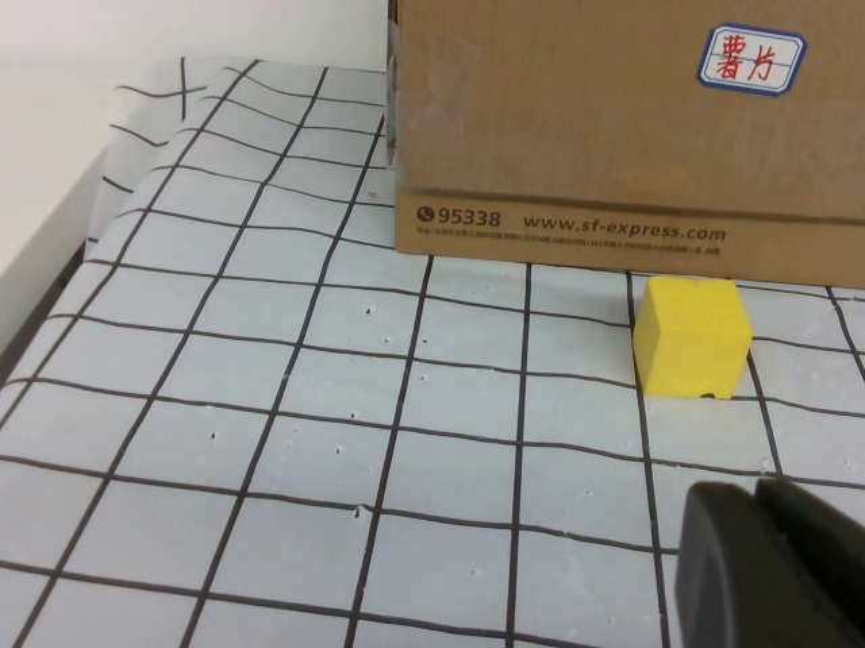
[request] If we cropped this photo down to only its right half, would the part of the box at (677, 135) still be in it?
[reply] Yes
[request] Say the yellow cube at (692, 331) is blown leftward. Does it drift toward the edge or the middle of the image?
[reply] The middle
